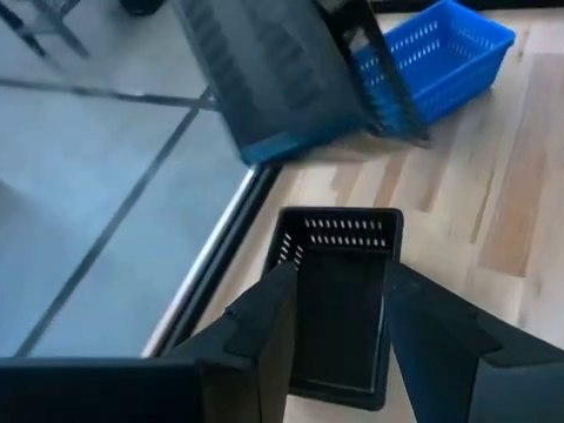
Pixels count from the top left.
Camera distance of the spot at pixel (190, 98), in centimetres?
Somewhere near 216 cm.

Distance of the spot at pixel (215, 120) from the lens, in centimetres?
The spot at pixel (215, 120) sits about 198 cm away.

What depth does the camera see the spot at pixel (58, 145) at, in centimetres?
Roughly 237 cm from the viewpoint.

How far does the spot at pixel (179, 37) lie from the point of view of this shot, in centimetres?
About 260 cm.

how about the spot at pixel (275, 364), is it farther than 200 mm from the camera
no

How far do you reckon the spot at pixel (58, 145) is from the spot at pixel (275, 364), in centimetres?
Around 269 cm, point to point.

